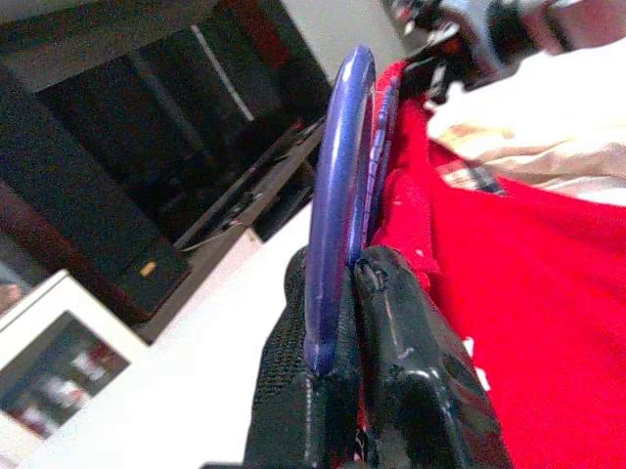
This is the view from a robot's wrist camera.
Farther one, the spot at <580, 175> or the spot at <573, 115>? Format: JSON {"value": "spot at <573, 115>"}
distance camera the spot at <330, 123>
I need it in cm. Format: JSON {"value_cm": 6.5}
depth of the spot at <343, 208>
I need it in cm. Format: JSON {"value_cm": 6.1}
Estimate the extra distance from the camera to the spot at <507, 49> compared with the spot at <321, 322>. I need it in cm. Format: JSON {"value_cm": 21.0}
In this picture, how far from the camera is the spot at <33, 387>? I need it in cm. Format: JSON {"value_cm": 93.8}
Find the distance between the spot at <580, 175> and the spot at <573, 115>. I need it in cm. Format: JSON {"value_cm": 14.7}
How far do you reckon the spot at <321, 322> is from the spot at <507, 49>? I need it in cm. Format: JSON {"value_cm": 28.4}
